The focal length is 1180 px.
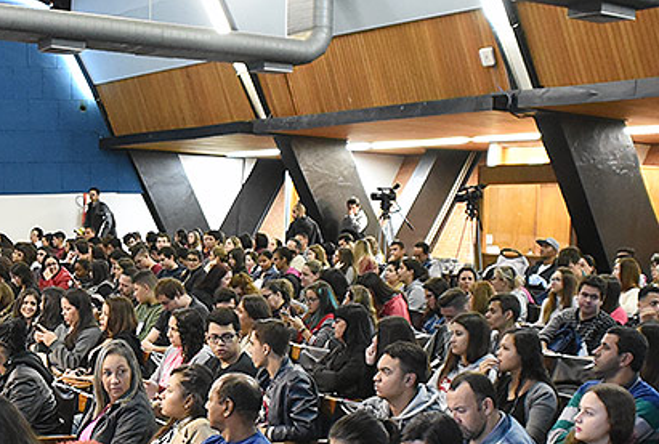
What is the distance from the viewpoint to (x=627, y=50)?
10794mm

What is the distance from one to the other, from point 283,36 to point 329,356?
7.92 metres

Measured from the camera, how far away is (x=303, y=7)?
44.8 ft

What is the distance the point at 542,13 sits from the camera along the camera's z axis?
444 inches

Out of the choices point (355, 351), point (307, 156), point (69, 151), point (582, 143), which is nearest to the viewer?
point (355, 351)

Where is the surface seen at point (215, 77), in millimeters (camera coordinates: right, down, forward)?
(-1565, -1958, 16322)

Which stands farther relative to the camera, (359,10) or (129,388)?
(359,10)

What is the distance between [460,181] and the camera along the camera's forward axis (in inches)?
701

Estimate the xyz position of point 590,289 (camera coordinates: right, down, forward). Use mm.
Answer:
(1565, 415, 7319)

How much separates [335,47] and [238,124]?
293 cm

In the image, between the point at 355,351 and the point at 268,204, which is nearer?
the point at 355,351

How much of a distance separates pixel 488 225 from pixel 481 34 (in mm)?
5695

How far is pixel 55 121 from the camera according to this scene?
1936 centimetres

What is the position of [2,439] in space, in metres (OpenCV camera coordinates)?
(-0.98, 0.65, 3.44)

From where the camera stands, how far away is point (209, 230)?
20.4 meters

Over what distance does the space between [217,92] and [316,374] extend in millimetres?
10390

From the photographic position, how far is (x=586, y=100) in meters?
11.3

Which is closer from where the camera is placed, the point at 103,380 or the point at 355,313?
the point at 103,380

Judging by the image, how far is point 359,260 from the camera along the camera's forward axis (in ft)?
36.3

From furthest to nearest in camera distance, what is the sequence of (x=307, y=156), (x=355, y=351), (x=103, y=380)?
(x=307, y=156)
(x=355, y=351)
(x=103, y=380)

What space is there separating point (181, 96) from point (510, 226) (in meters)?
5.07

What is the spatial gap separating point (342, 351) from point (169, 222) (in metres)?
14.2

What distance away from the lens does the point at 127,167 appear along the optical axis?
20294 millimetres
